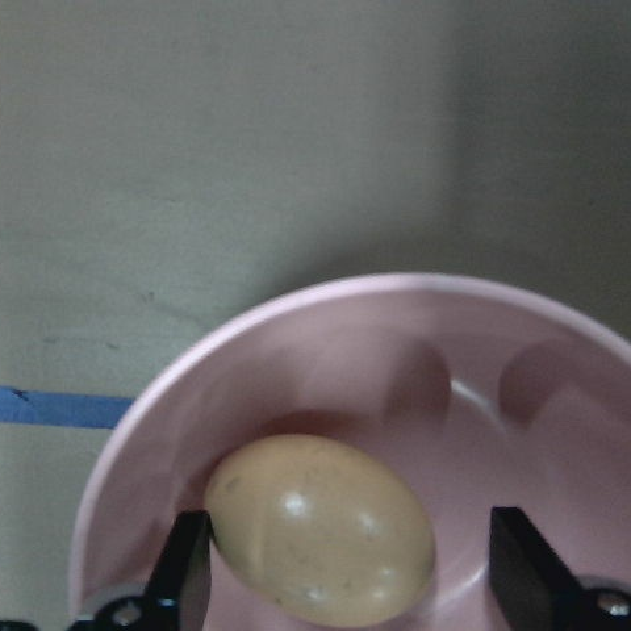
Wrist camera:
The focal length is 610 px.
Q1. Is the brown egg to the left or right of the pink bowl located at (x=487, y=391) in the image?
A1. Left.

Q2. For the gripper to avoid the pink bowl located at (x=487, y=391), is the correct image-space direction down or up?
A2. Down.

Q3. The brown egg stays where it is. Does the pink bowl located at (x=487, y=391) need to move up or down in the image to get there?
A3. Down.

